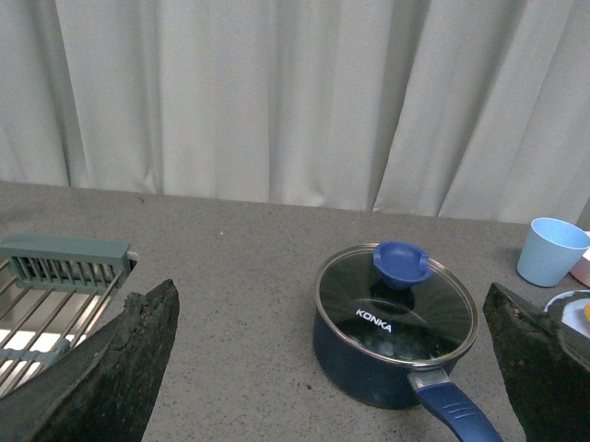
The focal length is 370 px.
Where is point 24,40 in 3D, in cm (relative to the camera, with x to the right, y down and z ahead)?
(-42.2, -29.3, 57.1)

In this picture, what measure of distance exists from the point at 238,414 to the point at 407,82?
0.523 m

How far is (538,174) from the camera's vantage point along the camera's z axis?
65.3 cm

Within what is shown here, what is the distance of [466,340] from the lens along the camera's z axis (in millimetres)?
350

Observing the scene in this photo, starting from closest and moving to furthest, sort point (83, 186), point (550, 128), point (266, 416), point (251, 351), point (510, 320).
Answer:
1. point (510, 320)
2. point (266, 416)
3. point (251, 351)
4. point (550, 128)
5. point (83, 186)

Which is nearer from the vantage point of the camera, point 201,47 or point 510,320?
point 510,320

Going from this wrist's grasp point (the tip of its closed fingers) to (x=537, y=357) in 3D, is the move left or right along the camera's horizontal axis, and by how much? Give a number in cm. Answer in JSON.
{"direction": "right", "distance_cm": 4.3}

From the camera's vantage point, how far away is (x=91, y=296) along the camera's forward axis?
57.9 centimetres

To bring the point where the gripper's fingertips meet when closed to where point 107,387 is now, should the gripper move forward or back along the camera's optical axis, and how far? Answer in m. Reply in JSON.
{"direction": "back", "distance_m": 0.034}

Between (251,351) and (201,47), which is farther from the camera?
(201,47)

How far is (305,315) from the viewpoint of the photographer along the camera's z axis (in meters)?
0.475

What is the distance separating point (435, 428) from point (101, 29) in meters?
0.687

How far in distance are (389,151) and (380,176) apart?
0.051 m

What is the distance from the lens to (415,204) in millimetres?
702

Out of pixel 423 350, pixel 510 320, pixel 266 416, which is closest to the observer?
pixel 510 320

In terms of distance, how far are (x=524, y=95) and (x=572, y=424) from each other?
2.025 feet

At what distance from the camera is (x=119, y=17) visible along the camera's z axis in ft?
1.800

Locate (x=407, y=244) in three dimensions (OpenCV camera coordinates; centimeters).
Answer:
(12.0, 1.9, 38.8)

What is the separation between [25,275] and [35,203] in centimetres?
14.0

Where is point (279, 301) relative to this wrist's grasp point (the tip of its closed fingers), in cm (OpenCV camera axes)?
(-3.0, 8.1, 39.1)

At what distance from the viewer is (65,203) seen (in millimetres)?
667

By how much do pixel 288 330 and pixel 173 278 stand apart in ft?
0.606

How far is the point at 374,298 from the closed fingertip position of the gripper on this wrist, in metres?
0.295

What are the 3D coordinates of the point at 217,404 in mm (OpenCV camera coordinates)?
(-78, 178, 366)

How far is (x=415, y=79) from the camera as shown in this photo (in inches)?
21.77

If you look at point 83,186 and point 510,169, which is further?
point 83,186

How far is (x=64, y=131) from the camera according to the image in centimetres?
67.3
